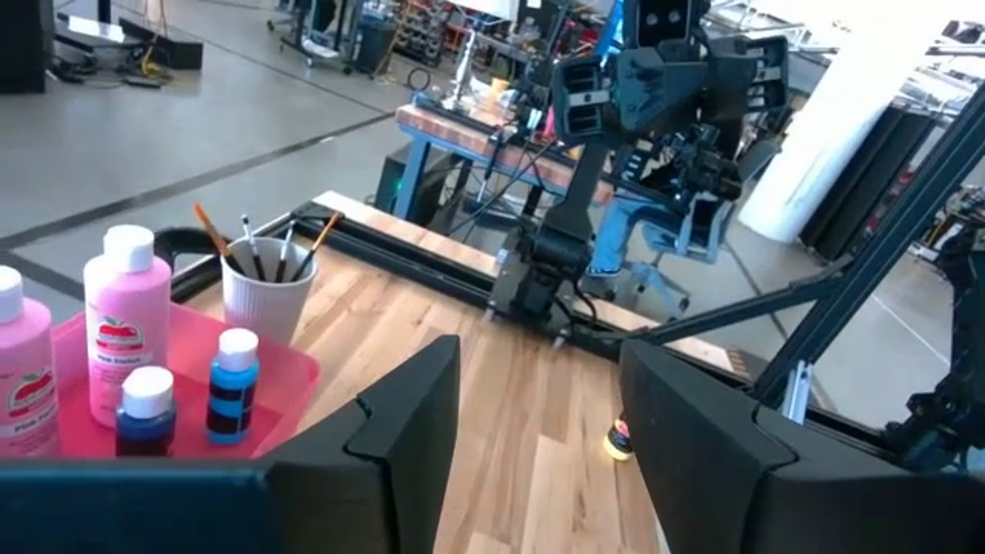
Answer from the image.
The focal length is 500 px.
I need to point straight at the tray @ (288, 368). How much left/right, how much up/down? Use a full sentence. Answer: Pointing the fingers straight at the tray calls for a shift of 19.3 cm left and 16.5 cm down.
In a straight line, how far is the thin paintbrush @ (223, 248) from the fingertips? Use a full sentence. Answer: The gap from the gripper tips to the thin paintbrush @ (223, 248) is around 41.3 cm.
Tell me how much farther the gripper must advance to line up with the tray. Use a full sentence. Answer: The remaining forward travel before the fingers are even with the tray is 28.6 cm.
